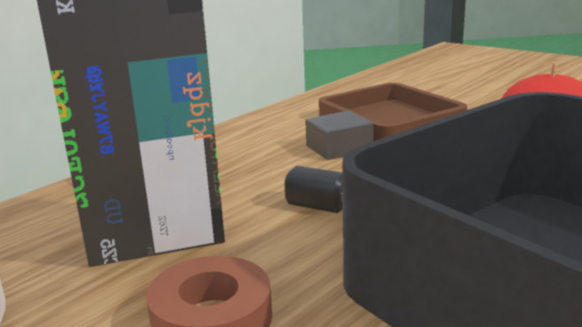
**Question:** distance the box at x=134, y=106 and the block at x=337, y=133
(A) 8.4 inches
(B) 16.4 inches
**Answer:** A

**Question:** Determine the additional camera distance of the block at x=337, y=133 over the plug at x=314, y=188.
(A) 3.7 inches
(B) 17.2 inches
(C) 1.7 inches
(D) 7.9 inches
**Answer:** A

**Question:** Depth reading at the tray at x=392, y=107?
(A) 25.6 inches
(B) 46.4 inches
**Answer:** A

